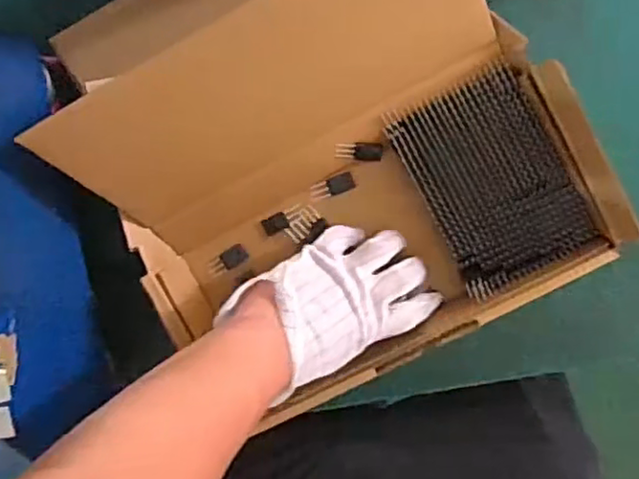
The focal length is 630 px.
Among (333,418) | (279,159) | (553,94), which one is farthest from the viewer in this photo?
(333,418)

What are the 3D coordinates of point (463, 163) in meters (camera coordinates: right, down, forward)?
(0.117, -0.063, 0.493)

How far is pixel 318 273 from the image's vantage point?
1.534 ft

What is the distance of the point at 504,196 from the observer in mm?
493

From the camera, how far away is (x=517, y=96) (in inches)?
18.52

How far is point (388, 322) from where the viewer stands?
1.595 ft

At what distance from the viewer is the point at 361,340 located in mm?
477

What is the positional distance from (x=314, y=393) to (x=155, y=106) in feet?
0.817

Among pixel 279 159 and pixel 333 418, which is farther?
pixel 333 418

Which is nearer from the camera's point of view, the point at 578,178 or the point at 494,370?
the point at 578,178

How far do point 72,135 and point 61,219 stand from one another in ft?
0.351

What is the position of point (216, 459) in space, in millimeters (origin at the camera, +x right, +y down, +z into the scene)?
(-53, 113, 354)

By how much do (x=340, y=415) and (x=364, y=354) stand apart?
0.347 feet

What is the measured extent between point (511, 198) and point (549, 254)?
0.053m

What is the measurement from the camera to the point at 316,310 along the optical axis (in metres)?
0.461

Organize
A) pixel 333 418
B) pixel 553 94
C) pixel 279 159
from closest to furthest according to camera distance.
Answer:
1. pixel 553 94
2. pixel 279 159
3. pixel 333 418

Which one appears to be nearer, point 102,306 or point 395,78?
point 395,78

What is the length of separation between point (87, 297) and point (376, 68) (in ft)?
1.014

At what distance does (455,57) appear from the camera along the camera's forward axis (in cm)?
46.1

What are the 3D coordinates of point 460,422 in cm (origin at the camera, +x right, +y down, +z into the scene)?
(12.8, 15.9, 58.0)

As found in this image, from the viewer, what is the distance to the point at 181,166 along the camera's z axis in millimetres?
508

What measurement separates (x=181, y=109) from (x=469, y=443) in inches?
14.67

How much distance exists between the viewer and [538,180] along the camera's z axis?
483 millimetres
